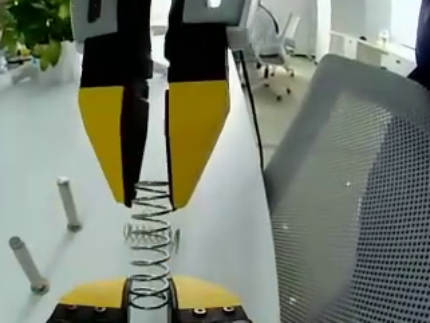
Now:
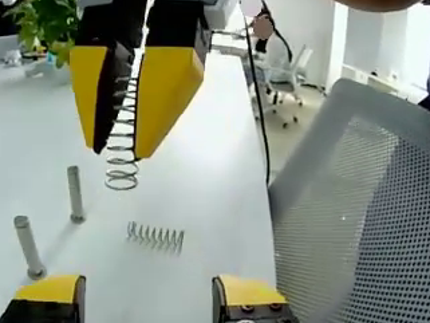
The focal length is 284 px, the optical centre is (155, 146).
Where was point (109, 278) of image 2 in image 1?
hidden
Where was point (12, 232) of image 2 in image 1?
[10, 253]
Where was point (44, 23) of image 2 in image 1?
[24, 28]
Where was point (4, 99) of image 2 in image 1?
out of view
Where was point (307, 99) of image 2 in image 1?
[298, 70]
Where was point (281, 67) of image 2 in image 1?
[269, 40]
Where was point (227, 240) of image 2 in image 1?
[225, 233]
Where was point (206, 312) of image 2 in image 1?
hidden
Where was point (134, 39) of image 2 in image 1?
moved
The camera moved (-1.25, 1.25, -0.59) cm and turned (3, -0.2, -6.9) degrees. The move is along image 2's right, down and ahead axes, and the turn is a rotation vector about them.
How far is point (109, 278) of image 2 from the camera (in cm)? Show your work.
Match in image 1: hidden, so can't triangulate
Depth by eye ≈ 20.8 cm
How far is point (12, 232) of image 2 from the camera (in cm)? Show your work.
Match in image 1: (10, 253)
Lens distortion: too large to triangulate
Depth by eye ≈ 24.4 cm
